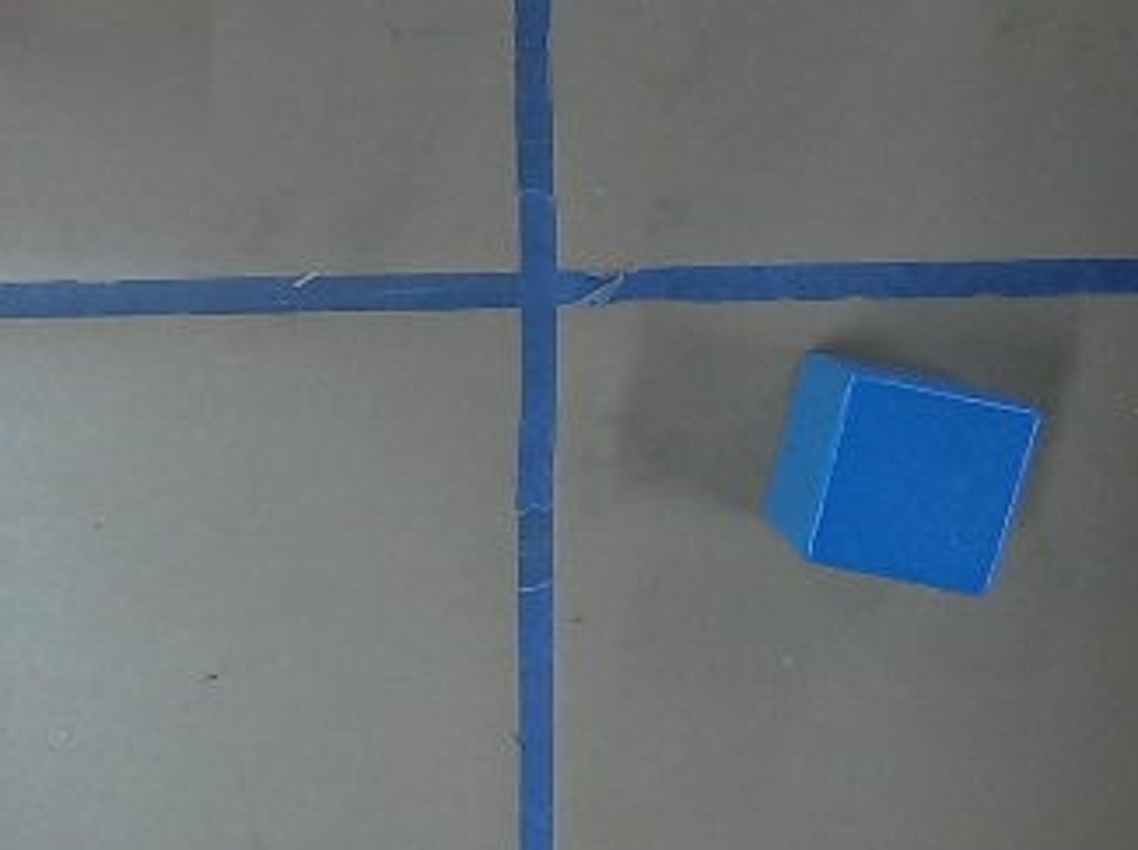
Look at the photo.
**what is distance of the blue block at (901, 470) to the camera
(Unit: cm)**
40.2 centimeters

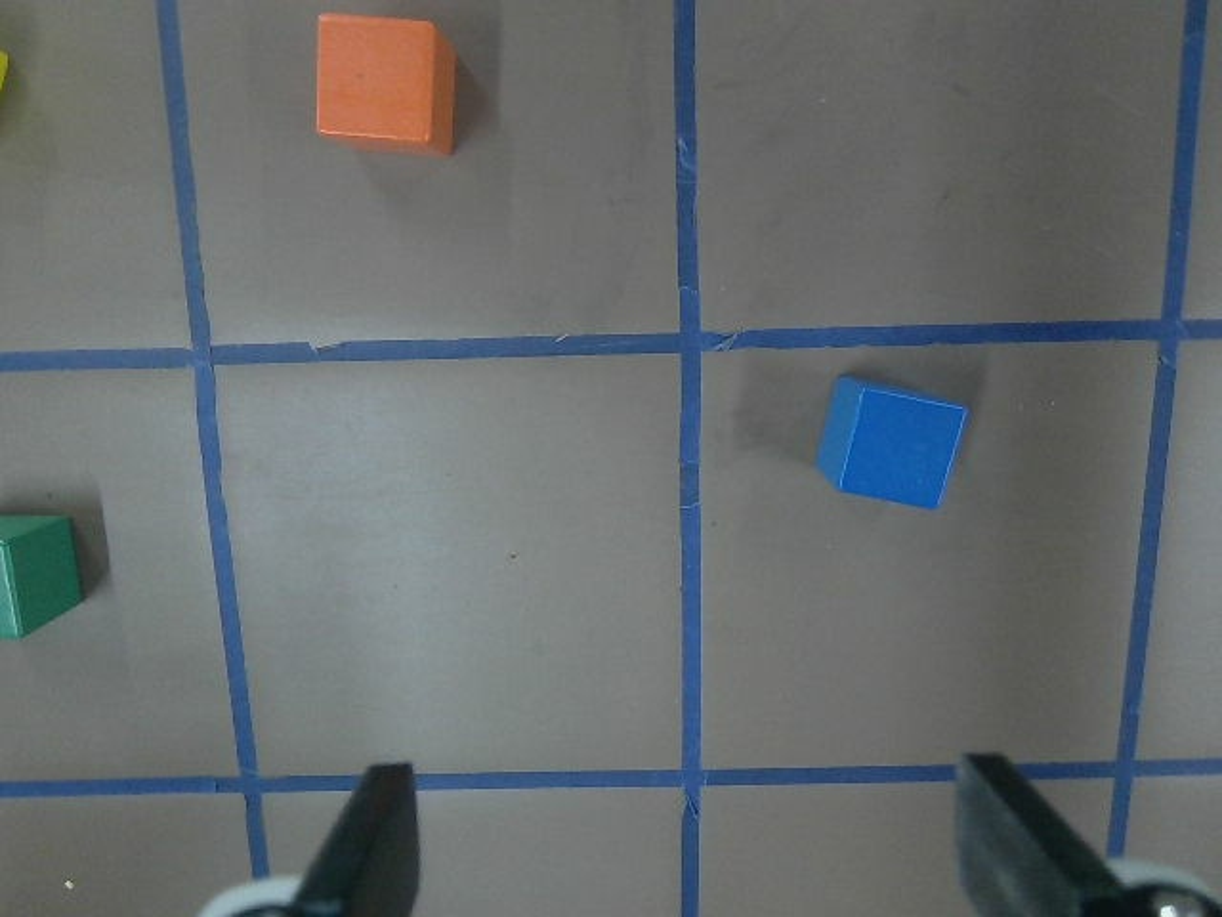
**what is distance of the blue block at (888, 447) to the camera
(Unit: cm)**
39.9 centimeters

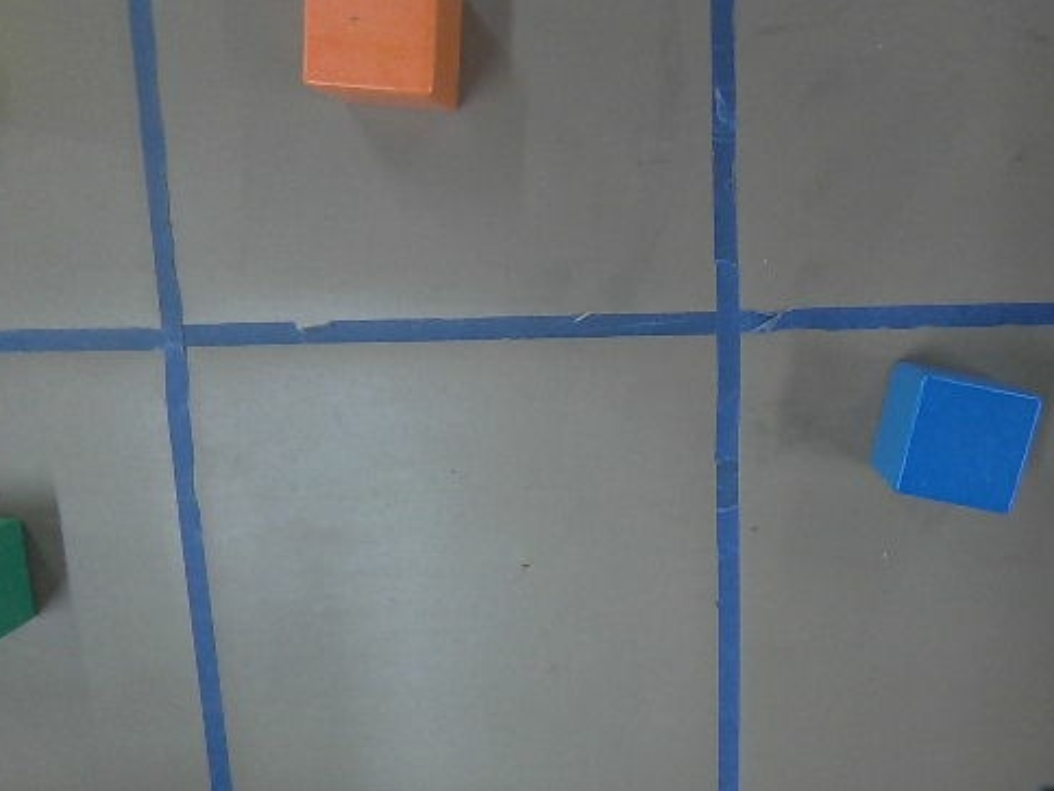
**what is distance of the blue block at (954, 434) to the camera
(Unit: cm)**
40.0 centimeters

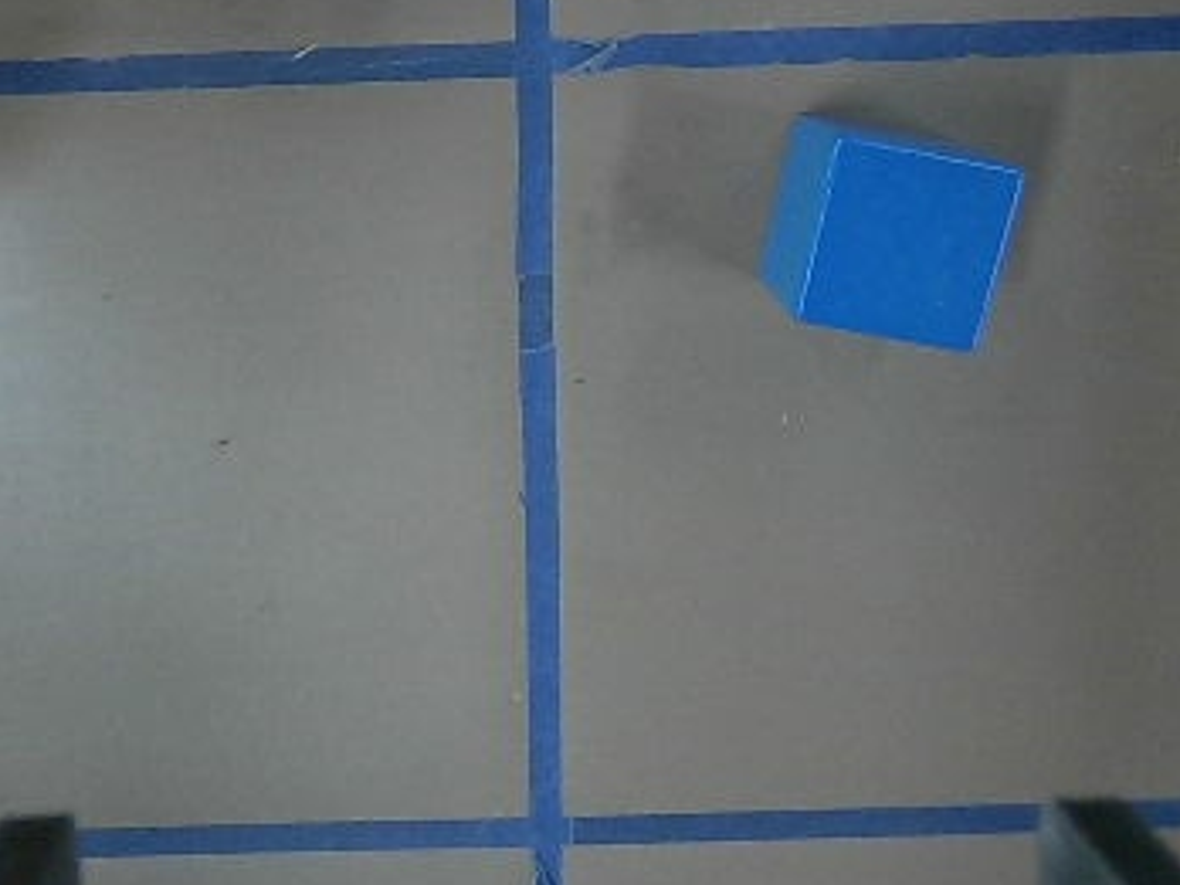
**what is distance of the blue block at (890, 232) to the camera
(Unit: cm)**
39.7 centimeters

